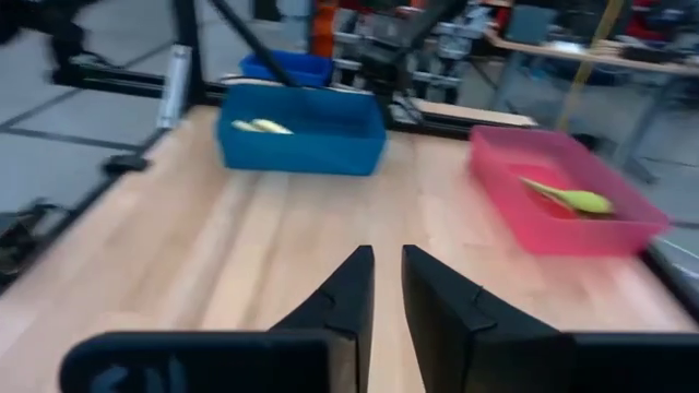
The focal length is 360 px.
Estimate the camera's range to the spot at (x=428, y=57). Depth: 2.169 meters.
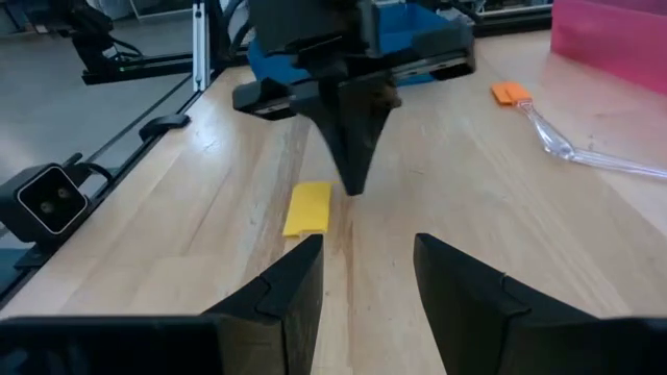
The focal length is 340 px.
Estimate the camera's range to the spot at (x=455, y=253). Depth: 0.088 meters.
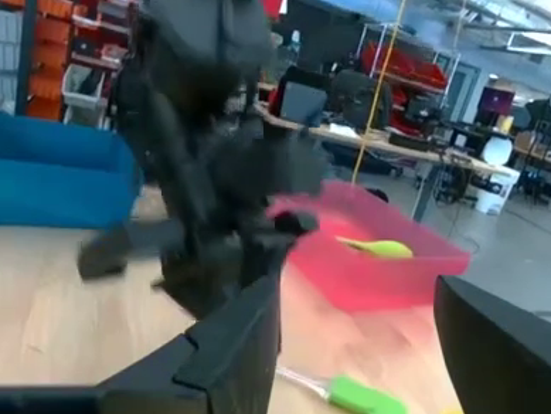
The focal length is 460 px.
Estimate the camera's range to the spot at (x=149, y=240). Depth: 0.244 meters.
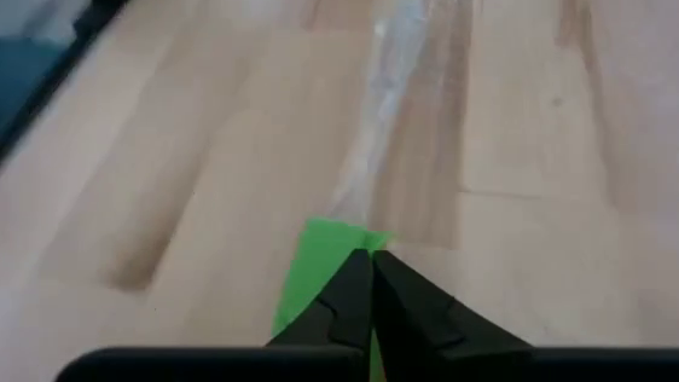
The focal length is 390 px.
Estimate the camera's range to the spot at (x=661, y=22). Depth: 0.160 meters.
